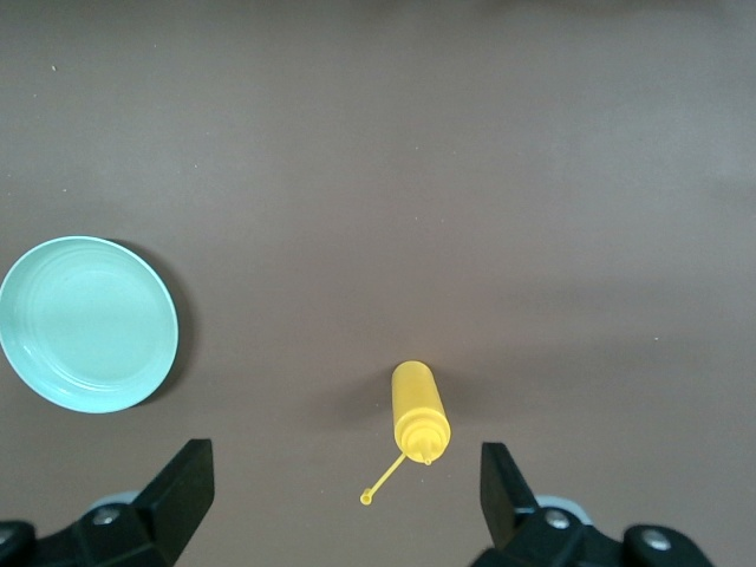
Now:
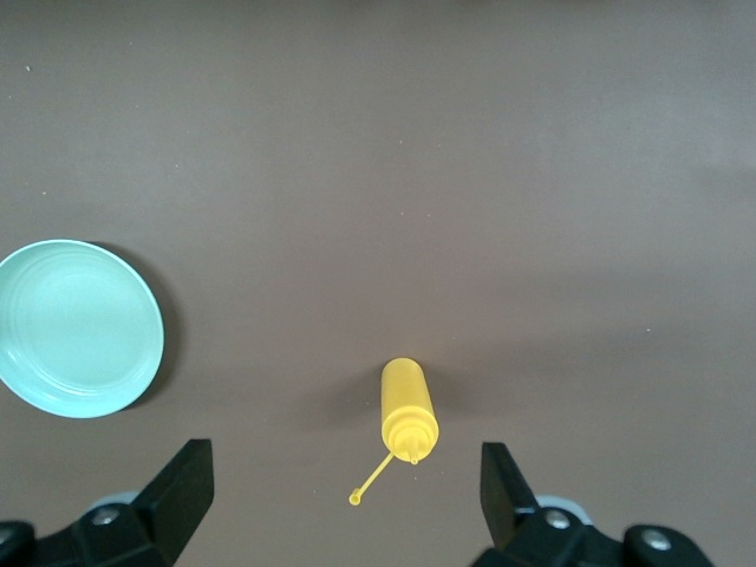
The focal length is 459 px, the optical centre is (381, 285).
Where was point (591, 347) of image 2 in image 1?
[599, 354]
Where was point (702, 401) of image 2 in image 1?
[707, 409]
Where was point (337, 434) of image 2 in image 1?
[346, 434]
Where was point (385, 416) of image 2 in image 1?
[398, 417]
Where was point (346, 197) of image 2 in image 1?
[362, 201]
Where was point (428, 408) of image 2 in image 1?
[440, 410]
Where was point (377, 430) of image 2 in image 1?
[388, 431]
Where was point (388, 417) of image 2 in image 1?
[400, 418]
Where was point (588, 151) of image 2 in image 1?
[601, 161]
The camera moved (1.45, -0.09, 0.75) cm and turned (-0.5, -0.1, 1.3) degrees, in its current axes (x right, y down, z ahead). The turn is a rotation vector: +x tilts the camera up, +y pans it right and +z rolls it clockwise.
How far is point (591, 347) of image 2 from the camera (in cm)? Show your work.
Same point in image 1: (599, 354)
Lens distortion: small
With the camera's turn undone = (599, 354) rotated by (0.5, 0.1, -1.3) degrees = (601, 345)
Shift in x = 601 - 591 = 10 px
Pixels from centre = 601 - 381 = 220 px
Depth = (focal length * move right - pixels from centre * move ahead) / shift = (459 * 1.45 - 220 * 0.75) / 10 = (665.55 - 165) / 10 = 500.55 / 10 = 50.1 cm
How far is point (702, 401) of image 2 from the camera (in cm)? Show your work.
Same point in image 1: (707, 409)
Lens distortion: small
With the camera's turn undone = (707, 409) rotated by (0.5, 0.1, -1.3) degrees = (710, 397)
Shift in x = 710 - 702 = 8 px, too small to triangulate
Depth by eye ~ 52.1 cm
